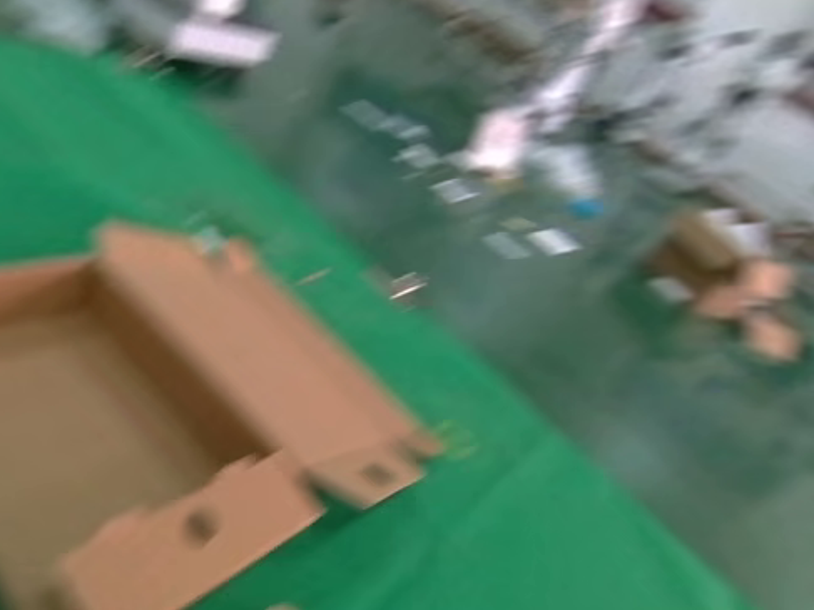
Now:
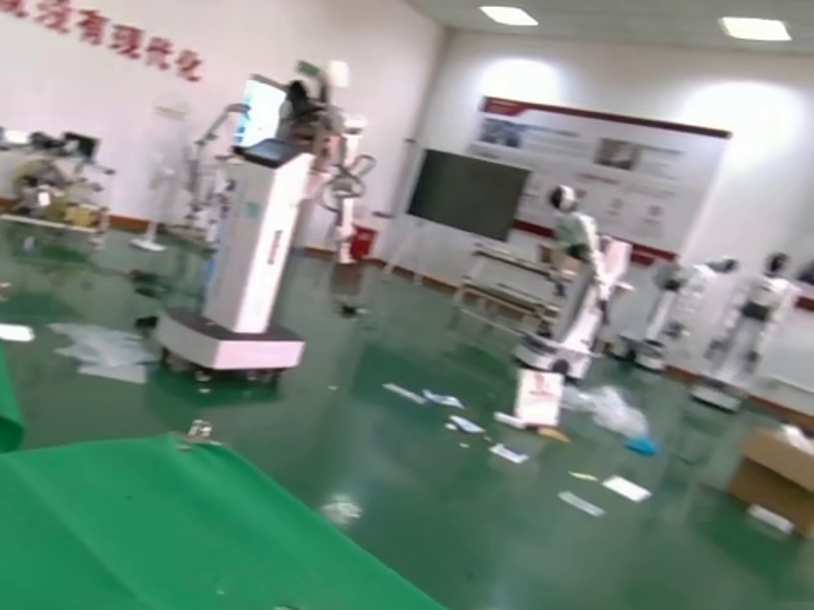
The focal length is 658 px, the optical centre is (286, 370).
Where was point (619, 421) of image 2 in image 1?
[572, 181]
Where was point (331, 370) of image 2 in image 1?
[303, 81]
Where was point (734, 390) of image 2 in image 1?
[699, 173]
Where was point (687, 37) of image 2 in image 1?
out of view
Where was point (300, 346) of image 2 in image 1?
[274, 39]
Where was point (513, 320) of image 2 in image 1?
[502, 62]
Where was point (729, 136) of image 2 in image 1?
out of view
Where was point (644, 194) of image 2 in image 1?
out of view
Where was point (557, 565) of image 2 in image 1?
[469, 292]
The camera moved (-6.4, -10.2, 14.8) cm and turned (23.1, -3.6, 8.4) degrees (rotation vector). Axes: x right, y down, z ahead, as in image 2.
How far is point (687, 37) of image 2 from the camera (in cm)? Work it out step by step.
Match in image 1: out of view, so can't triangulate
Depth: about 577.2 cm
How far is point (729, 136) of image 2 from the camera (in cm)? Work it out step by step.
Match in image 1: out of view, so can't triangulate
Depth: about 572.5 cm
